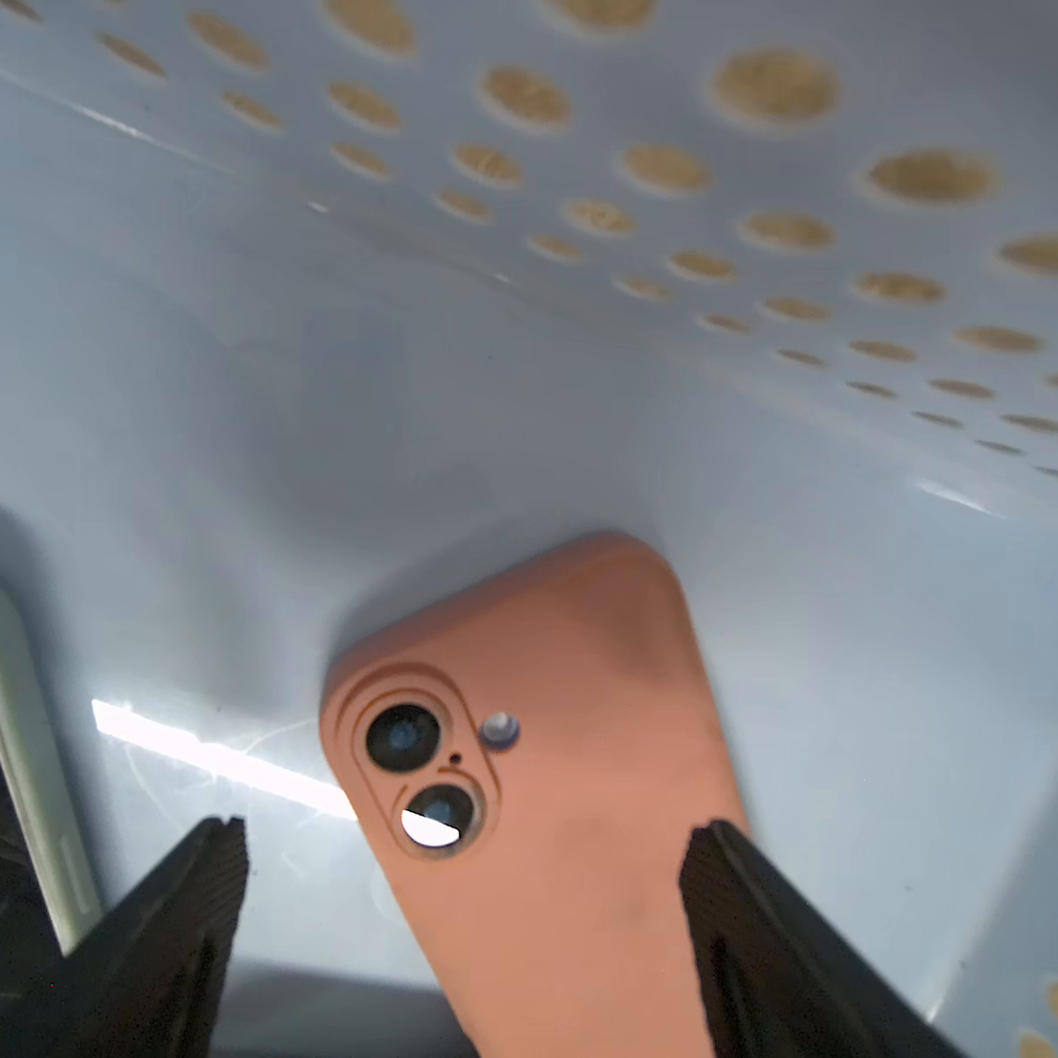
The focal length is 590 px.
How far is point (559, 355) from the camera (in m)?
0.105
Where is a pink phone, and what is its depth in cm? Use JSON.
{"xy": [525, 747], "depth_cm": 11.1}
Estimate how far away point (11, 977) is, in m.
0.105
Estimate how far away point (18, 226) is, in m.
0.088
